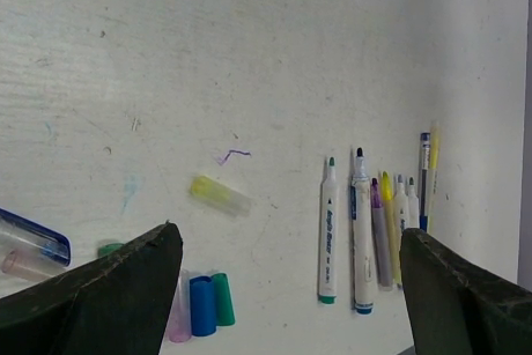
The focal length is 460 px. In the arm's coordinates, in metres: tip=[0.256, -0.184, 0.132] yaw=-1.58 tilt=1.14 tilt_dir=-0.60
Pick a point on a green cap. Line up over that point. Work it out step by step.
Green cap: at (224, 308)
Where the gripper would land: (111, 215)
Offset right in the image ≈ 0.065 m
Offset up in the image ≈ -0.059 m
Image right, in the arm's axes = (cos(yaw), sin(yaw)) = (cos(-1.58), sin(-1.58)) = (-0.009, -1.000)
Image up, in the arm's axes = (-sin(yaw), cos(yaw)) = (1.000, -0.009)
Move = offset right × image right + offset up × image up = 0.065 × (-0.009, -1.000) + (-0.059) × (1.000, -0.009) = (-0.060, -0.064) m
Goal = tip + move = (0.256, -0.184) + (-0.060, -0.064) = (0.196, -0.248) m
Length of the move = √((-0.060)² + (-0.064)²) = 0.088 m
Lined up already (within 0.02 m)? 0.088 ≥ 0.02, so no
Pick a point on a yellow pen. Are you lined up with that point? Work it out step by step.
Yellow pen: at (389, 201)
Where the gripper would land: (111, 215)
Offset right in the image ≈ 0.247 m
Offset up in the image ≈ -0.006 m (as if seen from straight overhead; perspective puts the point's pixel above the landing spot)
Image right, in the arm's axes = (cos(yaw), sin(yaw)) = (cos(-1.58), sin(-1.58)) = (-0.009, -1.000)
Image up, in the arm's axes = (-sin(yaw), cos(yaw)) = (1.000, -0.009)
Move = offset right × image right + offset up × image up = 0.247 × (-0.009, -1.000) + (-0.006) × (1.000, -0.009) = (-0.008, -0.247) m
Goal = tip + move = (0.256, -0.184) + (-0.008, -0.247) = (0.248, -0.431) m
Length of the move = √((-0.008)² + (-0.247)²) = 0.247 m
Lined up (within 0.02 m)? 0.247 ≥ 0.02, so no
